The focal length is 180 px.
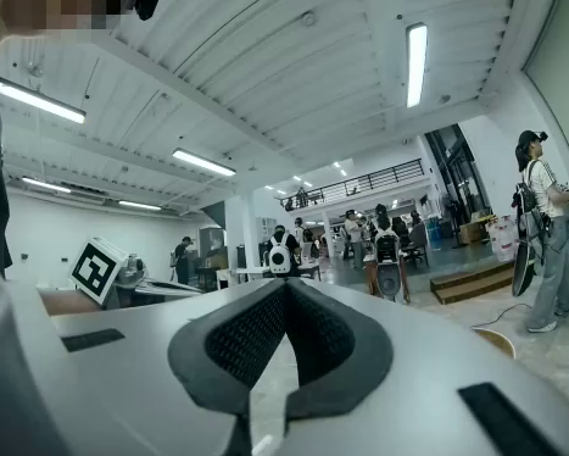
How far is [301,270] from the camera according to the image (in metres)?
3.277

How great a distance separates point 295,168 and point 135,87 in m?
3.236

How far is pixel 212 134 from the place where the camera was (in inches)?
96.41

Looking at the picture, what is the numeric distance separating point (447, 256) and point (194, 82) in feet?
17.055

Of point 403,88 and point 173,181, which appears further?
point 173,181

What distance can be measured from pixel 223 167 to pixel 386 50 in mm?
2901

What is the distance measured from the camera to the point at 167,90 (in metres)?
1.302

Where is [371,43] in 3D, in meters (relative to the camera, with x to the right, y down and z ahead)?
(0.892, -1.788, 1.140)

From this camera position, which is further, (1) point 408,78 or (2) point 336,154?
(2) point 336,154

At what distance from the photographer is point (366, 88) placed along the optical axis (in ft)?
5.906

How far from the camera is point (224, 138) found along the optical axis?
2.598 metres

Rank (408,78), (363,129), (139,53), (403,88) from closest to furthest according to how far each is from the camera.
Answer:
1. (139,53)
2. (408,78)
3. (403,88)
4. (363,129)

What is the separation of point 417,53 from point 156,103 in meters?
2.856

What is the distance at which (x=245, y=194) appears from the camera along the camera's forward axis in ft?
14.524

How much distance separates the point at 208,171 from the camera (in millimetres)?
3692

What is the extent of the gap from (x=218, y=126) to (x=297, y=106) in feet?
3.846

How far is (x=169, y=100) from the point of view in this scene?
63.24 inches

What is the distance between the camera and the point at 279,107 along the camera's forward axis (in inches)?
81.71

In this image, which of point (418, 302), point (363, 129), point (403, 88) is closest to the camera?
point (403, 88)

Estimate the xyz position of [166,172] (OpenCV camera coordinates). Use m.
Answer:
(-2.382, -1.021, 3.173)

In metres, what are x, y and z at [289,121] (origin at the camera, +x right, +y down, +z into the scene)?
(0.072, -1.561, 2.390)

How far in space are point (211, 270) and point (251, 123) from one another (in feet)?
12.357

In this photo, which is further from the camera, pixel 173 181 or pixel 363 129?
pixel 173 181
